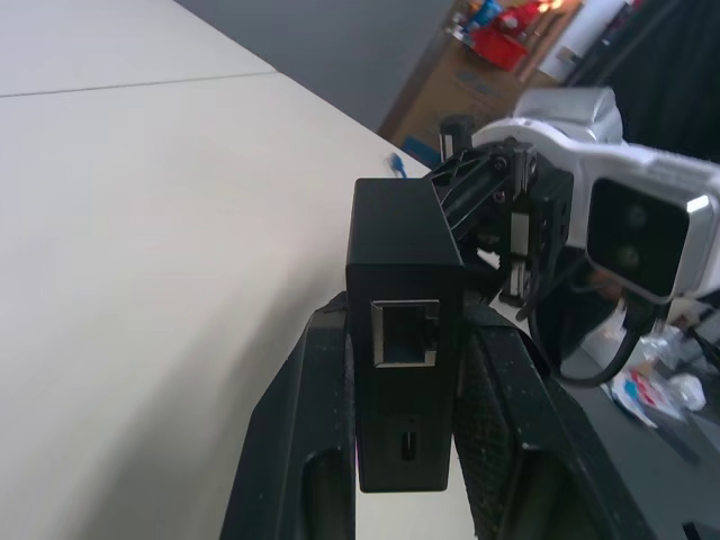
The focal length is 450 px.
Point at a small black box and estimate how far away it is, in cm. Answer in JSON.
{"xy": [403, 272], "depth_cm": 7.4}
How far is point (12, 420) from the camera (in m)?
0.134
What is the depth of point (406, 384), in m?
0.081
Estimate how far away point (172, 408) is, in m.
0.164
